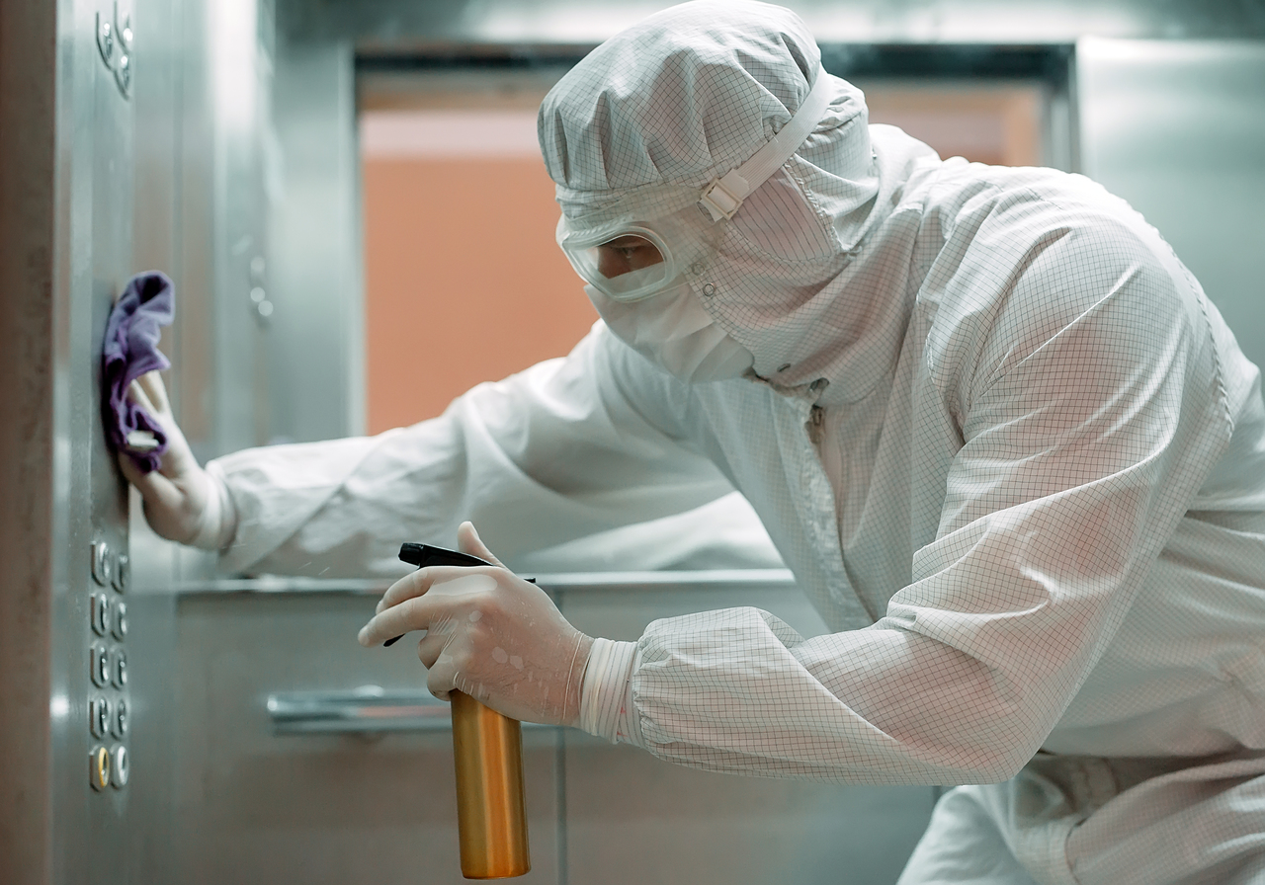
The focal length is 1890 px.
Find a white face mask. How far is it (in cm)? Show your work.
Position in the image: (674, 334)
Opposite edges: (585, 291), (748, 368)
Apparent size = sqrt((748 - 585)^2 + (368 - 291)^2) = 180 px
Real size ≈ 13.0 cm
Depth = focal length * real size / apparent size = 1890 * 13.0 / 180 = 136.5 cm
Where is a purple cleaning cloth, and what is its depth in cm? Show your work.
Position in the image: (134, 362)
Opposite edges: (134, 463), (142, 274)
Apparent size = sqrt((142 - 134)^2 + (463 - 274)^2) = 189 px
Real size ≈ 13.3 cm
Depth = focal length * real size / apparent size = 1890 * 13.3 / 189 = 133.0 cm
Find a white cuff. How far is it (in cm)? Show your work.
Position in the image: (610, 693)
Opposite edges: (609, 640), (611, 743)
Apparent size = sqrt((611 - 609)^2 + (743 - 640)^2) = 103 px
Real size ≈ 6.5 cm
Depth = focal length * real size / apparent size = 1890 * 6.5 / 103 = 119.3 cm
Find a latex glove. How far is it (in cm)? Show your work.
Position in the image: (488, 636)
Opposite edges: (395, 583), (579, 689)
Apparent size = sqrt((579 - 395)^2 + (689 - 583)^2) = 212 px
Real size ≈ 13.7 cm
Depth = focal length * real size / apparent size = 1890 * 13.7 / 212 = 122.1 cm
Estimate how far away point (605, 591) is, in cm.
147.5
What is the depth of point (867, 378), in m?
1.370
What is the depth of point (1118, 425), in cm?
118.4
